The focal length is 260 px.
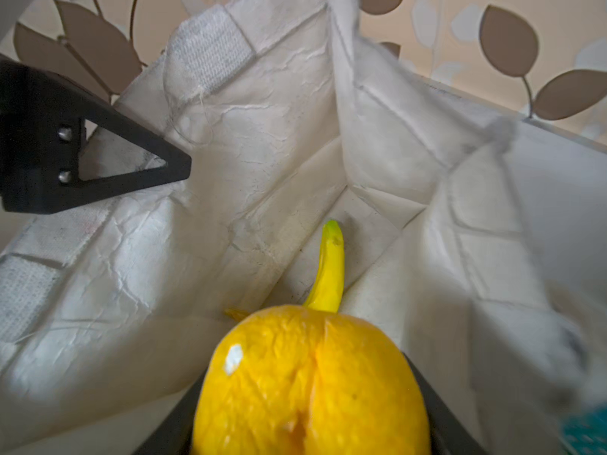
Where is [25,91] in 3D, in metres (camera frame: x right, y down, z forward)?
(-0.133, -0.061, 0.125)

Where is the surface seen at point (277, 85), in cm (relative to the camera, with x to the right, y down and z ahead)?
(-1.8, -9.2, 17.4)

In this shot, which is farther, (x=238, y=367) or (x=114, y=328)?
(x=114, y=328)

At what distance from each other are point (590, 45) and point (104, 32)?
70.2 cm

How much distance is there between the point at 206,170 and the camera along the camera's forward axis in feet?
0.647

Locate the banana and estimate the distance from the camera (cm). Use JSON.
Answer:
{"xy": [331, 267], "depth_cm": 30.6}

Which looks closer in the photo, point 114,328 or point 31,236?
point 31,236

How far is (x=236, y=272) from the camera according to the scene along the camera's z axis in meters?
0.290

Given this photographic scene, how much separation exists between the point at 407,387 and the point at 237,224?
8.62 inches

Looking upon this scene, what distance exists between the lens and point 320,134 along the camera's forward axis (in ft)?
0.781

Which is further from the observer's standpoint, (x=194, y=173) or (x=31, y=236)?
(x=194, y=173)

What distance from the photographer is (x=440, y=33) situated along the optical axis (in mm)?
447

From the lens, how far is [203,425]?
0.061 m

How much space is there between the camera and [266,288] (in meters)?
0.346

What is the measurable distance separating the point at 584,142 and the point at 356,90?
470 millimetres

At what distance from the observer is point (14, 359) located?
14.6 cm

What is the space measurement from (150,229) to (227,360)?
14.6 cm

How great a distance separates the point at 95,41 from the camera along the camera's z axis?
40.0 centimetres
